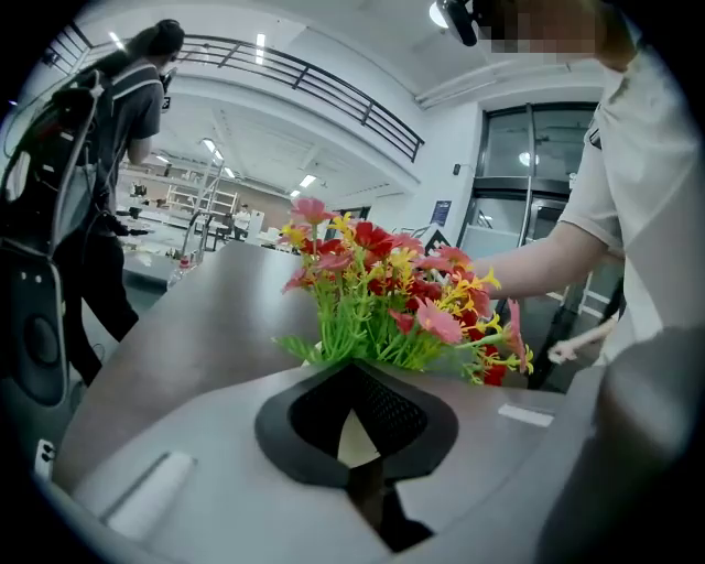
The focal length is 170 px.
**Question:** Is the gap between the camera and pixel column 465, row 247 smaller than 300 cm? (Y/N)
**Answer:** Y

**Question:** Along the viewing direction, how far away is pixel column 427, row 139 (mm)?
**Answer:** 2748 mm

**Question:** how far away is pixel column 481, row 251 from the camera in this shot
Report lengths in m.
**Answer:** 2.096 m

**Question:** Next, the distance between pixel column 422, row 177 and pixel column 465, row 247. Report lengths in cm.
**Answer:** 158.3 cm

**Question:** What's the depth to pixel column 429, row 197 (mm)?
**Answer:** 2634 mm

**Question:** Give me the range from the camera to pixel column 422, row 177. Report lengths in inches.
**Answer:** 109.9 in

